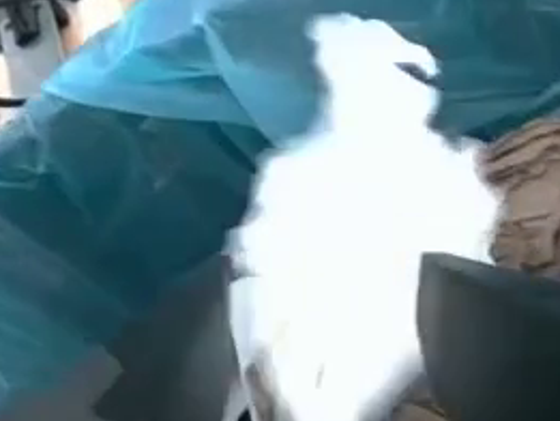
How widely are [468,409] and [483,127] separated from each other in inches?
4.35

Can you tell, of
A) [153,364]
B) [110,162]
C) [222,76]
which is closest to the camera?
[153,364]

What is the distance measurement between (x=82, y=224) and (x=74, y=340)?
3.4 cm

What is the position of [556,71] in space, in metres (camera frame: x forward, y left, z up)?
(0.182, -0.072, 0.036)

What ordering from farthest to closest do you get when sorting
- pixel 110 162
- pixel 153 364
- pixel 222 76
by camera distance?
pixel 110 162 → pixel 222 76 → pixel 153 364

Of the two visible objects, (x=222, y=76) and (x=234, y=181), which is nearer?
(x=222, y=76)

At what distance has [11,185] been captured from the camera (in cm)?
19.2

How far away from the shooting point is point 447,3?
17.5 cm

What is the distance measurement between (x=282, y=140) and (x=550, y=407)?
0.11 m

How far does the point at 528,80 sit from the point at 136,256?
0.413 ft

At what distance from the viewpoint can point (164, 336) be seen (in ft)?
0.27

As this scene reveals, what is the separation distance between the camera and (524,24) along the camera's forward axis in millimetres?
175

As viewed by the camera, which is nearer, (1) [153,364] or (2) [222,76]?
(1) [153,364]

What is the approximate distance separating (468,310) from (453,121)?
4.10 inches

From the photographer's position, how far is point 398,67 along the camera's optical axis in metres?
0.17

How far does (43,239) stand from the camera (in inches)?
7.97

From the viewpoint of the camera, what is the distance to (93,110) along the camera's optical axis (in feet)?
0.60

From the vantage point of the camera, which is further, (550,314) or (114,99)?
(114,99)

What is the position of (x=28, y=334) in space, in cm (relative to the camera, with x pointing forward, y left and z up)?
(19.3, 7.0, -3.4)

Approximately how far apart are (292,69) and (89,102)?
5.4 cm

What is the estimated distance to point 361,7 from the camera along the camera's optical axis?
0.17 m

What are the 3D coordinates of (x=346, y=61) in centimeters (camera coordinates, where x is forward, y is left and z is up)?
(17.2, -1.6, 3.7)

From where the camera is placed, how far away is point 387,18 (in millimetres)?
174
